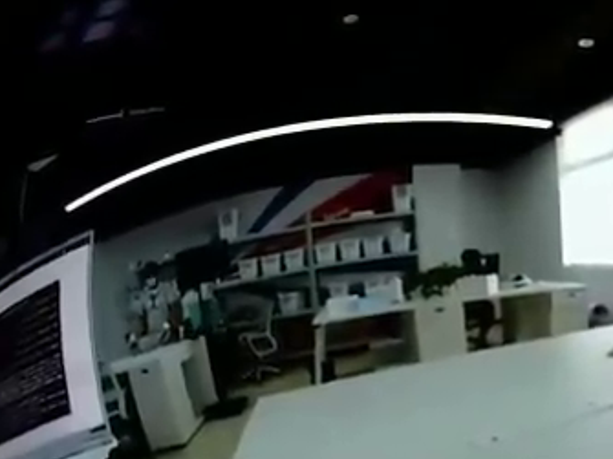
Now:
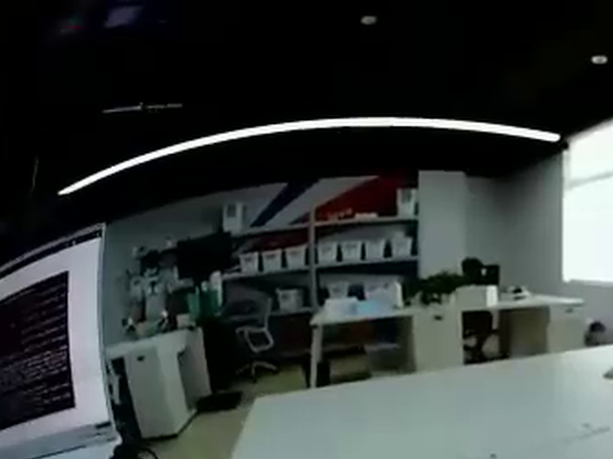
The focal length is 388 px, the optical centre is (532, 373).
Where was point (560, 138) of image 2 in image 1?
[553, 124]
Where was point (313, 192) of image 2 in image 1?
[309, 194]
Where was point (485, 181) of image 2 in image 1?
[481, 172]
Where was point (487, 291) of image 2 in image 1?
[488, 280]
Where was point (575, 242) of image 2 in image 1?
[573, 226]
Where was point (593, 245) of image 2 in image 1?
[592, 228]
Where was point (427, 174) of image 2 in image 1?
[421, 169]
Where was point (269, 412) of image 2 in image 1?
[271, 411]
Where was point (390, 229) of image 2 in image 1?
[388, 226]
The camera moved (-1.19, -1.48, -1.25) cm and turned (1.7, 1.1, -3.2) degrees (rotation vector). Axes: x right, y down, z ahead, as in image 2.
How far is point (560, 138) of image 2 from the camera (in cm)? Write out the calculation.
In image 1: (553, 124)
Lens distortion: too large to triangulate
Depth by eye ≈ 428.1 cm
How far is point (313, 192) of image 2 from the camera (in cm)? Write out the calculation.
In image 1: (309, 194)
Lens distortion: too large to triangulate
Depth by eye ≈ 457.1 cm
